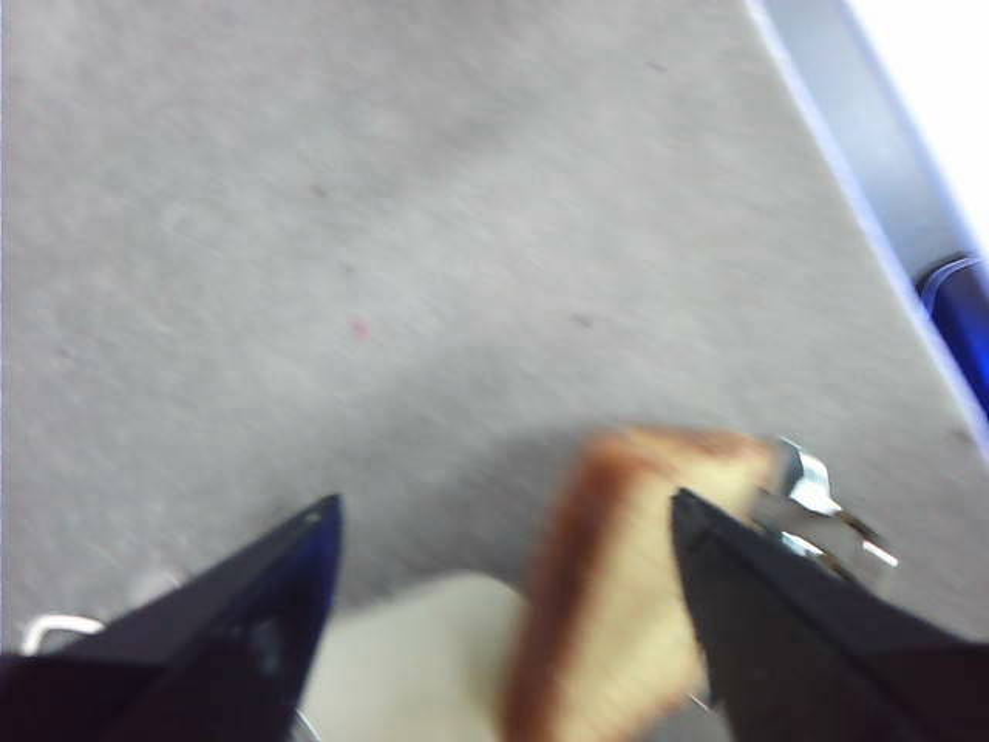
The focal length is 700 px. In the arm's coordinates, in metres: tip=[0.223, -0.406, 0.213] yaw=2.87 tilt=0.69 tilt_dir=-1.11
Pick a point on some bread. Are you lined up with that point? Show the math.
Bread: pixel (606, 660)
Spot straight below the gripper: (622, 499)
Offset right in the image ≈ -0.012 m
Offset up in the image ≈ -0.046 m
Image right, in the arm's axes = (cos(yaw), sin(yaw)) = (cos(2.87), sin(2.87)) = (-0.963, 0.268)
Image up, in the arm's axes = (-sin(yaw), cos(yaw)) = (-0.268, -0.963)
Move = offset right · image right + offset up · image up = -0.012 · (-0.963, 0.268) + (-0.046) · (-0.268, -0.963) = (0.024, 0.041) m
Target = tip + move = (0.223, -0.406) + (0.024, 0.041) = (0.247, -0.365) m
Distance to move = √(0.024² + 0.041²) = 0.048 m
Lined up (within 0.02 m)? 0.048 ≥ 0.02, so no
